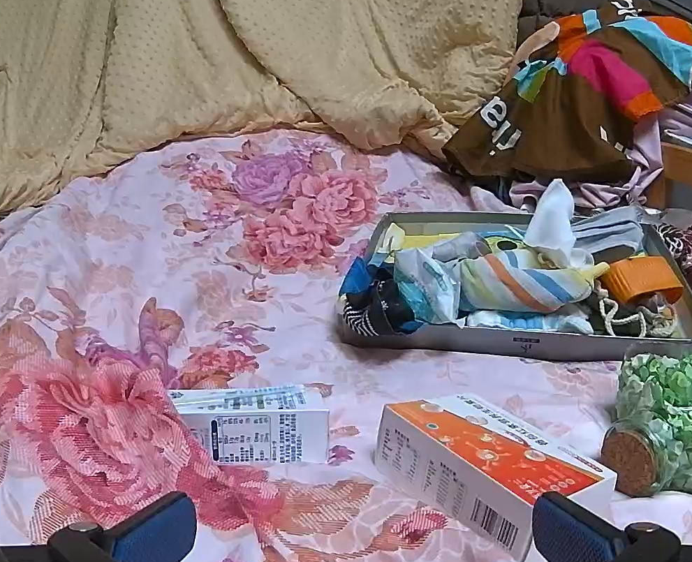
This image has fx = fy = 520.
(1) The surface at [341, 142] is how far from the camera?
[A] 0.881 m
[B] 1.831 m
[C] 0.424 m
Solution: A
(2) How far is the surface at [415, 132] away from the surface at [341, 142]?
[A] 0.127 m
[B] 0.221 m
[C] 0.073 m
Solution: A
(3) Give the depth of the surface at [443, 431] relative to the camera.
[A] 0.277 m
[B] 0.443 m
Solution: A
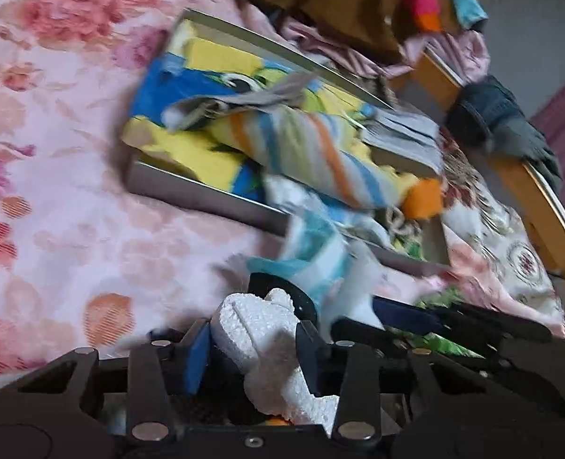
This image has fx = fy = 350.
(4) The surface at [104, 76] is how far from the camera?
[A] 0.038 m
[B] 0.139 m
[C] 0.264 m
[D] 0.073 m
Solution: C
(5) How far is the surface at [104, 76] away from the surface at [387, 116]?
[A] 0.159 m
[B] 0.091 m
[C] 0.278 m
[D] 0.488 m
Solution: C
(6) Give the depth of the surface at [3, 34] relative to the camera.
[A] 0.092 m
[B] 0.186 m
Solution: B
